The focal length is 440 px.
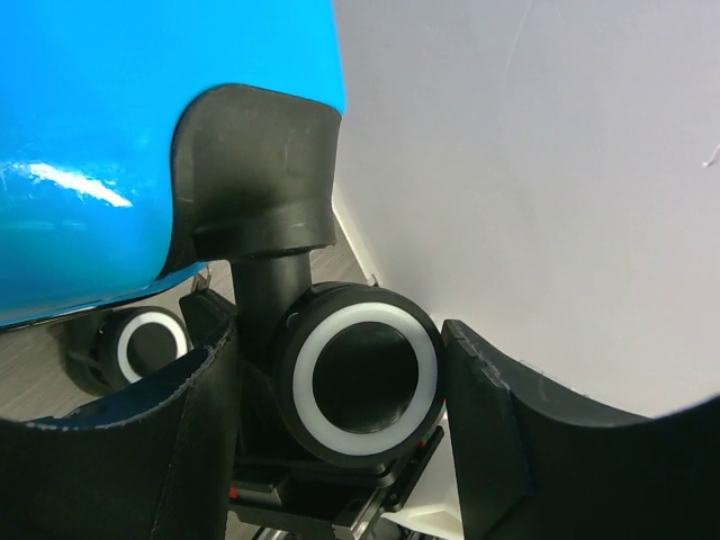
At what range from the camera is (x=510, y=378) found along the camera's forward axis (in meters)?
0.086

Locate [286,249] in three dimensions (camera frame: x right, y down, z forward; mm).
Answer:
(-20, -6, 119)

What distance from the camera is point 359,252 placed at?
50.4 cm

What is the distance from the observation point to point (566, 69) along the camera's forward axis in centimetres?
33.8

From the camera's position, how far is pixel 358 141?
46.8 cm

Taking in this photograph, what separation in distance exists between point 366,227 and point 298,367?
1.377ft

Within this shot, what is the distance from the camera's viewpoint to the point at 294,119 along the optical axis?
4.58 inches

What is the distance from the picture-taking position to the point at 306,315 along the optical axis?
4.68 inches

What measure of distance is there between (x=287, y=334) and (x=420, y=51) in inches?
13.68

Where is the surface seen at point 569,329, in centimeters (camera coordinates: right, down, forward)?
(22.2, 6.0, 46.8)

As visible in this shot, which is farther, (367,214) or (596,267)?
(367,214)

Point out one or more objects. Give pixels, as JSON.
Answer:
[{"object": "blue shell", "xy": [114, 135]}, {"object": "white ring", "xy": [362, 375]}]

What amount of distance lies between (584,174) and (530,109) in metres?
0.072

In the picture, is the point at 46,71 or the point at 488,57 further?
the point at 488,57

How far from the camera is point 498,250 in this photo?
45.8 cm

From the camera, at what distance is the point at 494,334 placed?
52.7cm

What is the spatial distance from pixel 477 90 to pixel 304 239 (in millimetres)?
320

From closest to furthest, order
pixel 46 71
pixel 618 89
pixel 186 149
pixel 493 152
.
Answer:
pixel 46 71 < pixel 186 149 < pixel 618 89 < pixel 493 152
